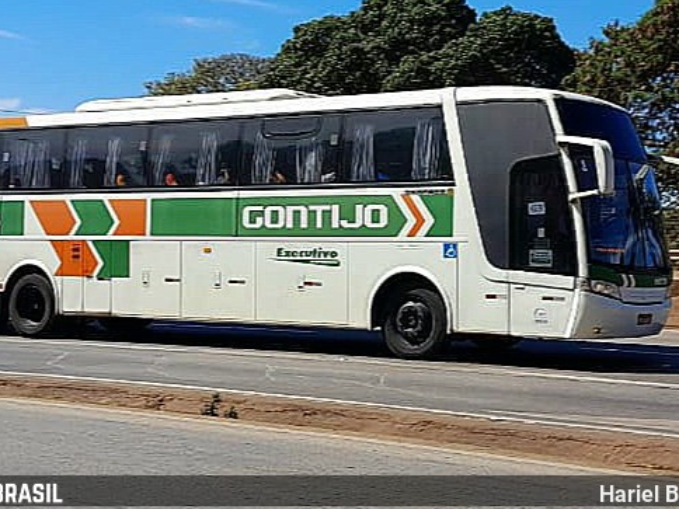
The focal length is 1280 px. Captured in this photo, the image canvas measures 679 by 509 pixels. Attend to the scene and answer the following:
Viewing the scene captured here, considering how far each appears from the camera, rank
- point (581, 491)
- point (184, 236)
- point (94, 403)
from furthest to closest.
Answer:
1. point (184, 236)
2. point (94, 403)
3. point (581, 491)

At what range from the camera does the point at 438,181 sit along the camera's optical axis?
1647 centimetres

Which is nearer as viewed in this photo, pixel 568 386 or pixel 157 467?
pixel 157 467

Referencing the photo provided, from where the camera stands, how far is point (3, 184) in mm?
20520

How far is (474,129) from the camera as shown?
16185 millimetres

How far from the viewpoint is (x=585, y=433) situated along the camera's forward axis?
988cm

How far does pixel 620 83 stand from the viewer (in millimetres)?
36328

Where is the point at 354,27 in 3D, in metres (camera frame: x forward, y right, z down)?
(46.37, 0.53, -8.25)

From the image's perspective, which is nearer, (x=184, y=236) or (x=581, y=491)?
(x=581, y=491)

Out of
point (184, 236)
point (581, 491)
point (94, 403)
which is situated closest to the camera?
point (581, 491)

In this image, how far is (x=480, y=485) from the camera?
8.21 m

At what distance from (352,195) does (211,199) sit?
7.90ft

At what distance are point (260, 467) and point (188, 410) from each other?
9.26ft

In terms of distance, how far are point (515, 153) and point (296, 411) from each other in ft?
19.5

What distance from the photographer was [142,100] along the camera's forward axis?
19579mm

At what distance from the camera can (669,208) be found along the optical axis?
27.2 metres

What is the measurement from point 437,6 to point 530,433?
1440 inches

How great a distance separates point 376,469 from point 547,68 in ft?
119

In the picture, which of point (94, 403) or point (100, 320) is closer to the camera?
point (94, 403)

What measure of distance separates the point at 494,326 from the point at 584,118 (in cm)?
280

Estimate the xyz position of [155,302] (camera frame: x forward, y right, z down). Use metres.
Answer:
(19.23, -2.79, 0.72)

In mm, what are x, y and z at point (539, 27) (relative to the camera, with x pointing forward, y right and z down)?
(42941, 6682, -7601)

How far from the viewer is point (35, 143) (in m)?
20.3
